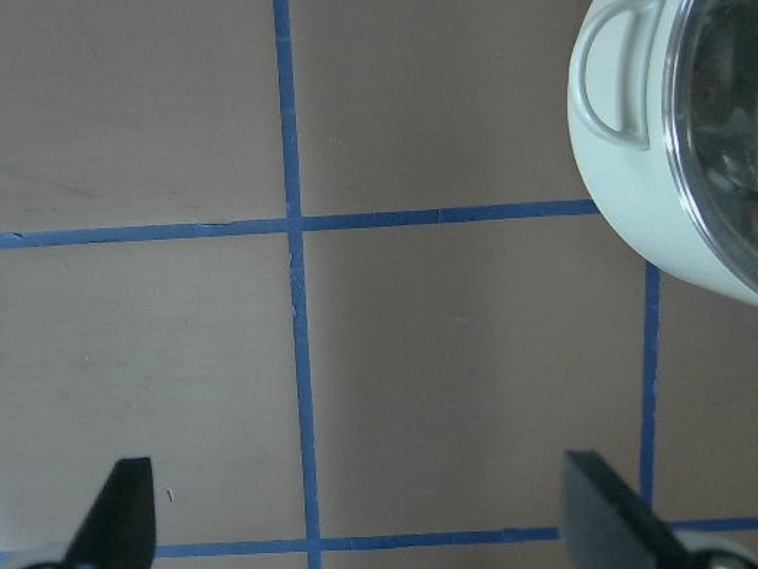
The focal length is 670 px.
Seen from the wrist camera, the lid is offset from the fingertips by 233mm right.
Counting only the direction the gripper points, the lid is ahead of the jaw tips by 250mm.
